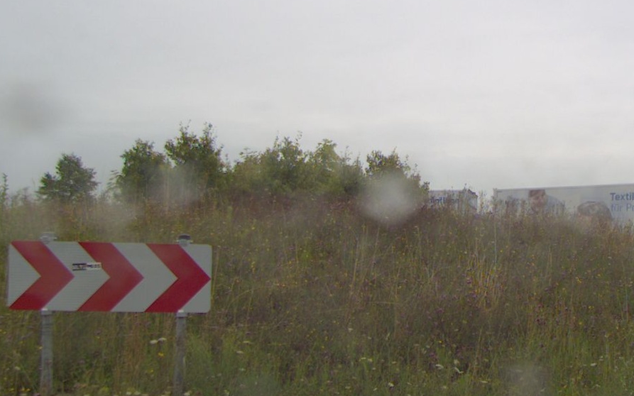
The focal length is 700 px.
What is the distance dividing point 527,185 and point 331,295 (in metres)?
21.1

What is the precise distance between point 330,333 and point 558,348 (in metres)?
2.07

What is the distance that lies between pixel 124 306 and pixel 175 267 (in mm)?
467

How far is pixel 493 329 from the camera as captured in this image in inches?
258

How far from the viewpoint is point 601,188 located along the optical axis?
24.6 m

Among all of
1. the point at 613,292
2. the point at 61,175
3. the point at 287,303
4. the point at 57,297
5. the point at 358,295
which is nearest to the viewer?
the point at 57,297

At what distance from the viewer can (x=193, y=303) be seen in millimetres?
5354

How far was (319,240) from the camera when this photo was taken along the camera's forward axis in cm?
923

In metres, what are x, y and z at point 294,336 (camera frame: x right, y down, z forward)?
(-0.19, 1.18, 6.21)

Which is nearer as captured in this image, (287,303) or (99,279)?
(99,279)

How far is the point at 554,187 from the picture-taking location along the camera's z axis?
26016mm

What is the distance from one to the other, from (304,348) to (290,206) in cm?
416

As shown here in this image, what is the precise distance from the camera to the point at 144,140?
49.1ft

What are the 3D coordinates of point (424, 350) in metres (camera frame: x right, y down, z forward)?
(1.00, 1.35, 6.35)

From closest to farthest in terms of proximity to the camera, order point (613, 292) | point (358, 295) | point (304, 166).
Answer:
point (358, 295)
point (613, 292)
point (304, 166)

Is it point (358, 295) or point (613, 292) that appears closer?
point (358, 295)

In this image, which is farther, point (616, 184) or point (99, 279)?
point (616, 184)

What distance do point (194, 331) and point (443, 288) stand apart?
263 cm

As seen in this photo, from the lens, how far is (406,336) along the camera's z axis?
6.44 metres

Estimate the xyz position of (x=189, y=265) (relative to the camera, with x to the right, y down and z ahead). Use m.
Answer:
(-0.96, 0.50, 5.37)

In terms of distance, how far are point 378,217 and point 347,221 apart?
28.9 inches

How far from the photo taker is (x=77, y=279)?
5.36 m

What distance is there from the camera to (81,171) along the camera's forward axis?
42.6m
